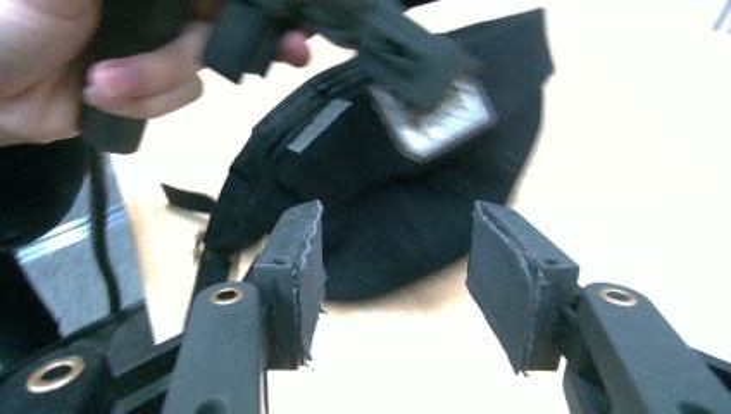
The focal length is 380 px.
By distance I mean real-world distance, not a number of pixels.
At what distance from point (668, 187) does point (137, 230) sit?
13.97 inches

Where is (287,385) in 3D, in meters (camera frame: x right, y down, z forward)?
(-0.035, 0.081, 0.170)

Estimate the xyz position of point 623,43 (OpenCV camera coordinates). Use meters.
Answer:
(0.294, -0.185, 0.423)

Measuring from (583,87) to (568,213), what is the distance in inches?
7.21

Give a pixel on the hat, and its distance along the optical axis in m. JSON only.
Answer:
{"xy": [387, 225], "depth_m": 0.225}

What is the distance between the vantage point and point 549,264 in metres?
0.069

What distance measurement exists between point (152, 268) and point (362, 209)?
0.431ft

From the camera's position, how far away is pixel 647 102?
0.326 metres

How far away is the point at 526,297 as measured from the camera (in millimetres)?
72

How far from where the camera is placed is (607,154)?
10.93 inches

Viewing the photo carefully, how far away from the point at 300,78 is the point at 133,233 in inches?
9.31

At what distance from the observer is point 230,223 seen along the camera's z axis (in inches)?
9.28

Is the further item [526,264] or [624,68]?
[624,68]

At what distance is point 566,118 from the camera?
31.6 cm

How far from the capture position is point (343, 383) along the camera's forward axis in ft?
0.554

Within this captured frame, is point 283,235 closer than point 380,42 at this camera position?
Yes

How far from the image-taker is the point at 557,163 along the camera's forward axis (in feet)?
0.898
